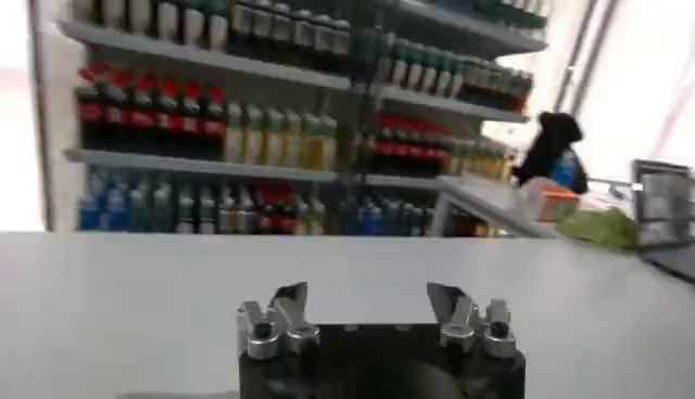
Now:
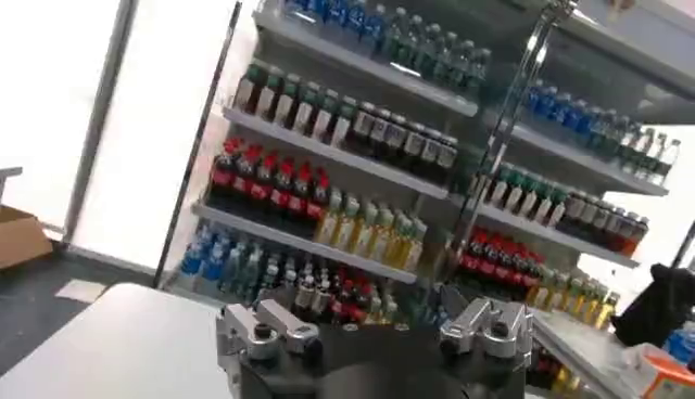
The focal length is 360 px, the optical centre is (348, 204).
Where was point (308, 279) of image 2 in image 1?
[228, 202]
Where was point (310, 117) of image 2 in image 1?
[178, 21]
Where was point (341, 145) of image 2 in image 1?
[224, 49]
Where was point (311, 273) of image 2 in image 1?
[229, 196]
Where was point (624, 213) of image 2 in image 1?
[514, 72]
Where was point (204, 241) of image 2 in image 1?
[98, 191]
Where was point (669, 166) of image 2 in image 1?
[546, 19]
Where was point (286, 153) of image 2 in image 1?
[163, 69]
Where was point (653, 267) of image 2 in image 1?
[540, 116]
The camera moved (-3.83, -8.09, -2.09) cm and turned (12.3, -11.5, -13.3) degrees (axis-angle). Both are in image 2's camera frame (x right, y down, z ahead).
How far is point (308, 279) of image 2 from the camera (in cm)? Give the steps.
Same point in image 1: (228, 202)
Lens distortion: small
With the camera's turn undone = (228, 202) rotated by (-12.3, 11.5, 13.3) degrees = (297, 259)
Parallax in y = 259 − 279 = -20 px
Pixels from centre = 259 − 204 = 55 px
Depth = (focal length × move down − pixels from centre × move ahead) / parallax = (360 × (-8.09) − 55 × (-2.09)) / (-20) = (-2912.4 − (-114.95)) / (-20) = -2797.45 / (-20) = 139.9 cm
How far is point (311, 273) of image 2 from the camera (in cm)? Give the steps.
Same point in image 1: (229, 196)
Lens distortion: small
With the camera's turn undone = (229, 196) rotated by (-12.3, 11.5, 13.3) degrees = (300, 254)
Parallax in y = 254 − 273 = -19 px
Pixels from centre = 254 − 204 = 50 px
Depth = (focal length × move down − pixels from centre × move ahead) / parallax = (360 × (-8.09) − 50 × (-2.09)) / (-19) = (-2912.4 − (-104.5)) / (-19) = -2807.9 / (-19) = 147.8 cm
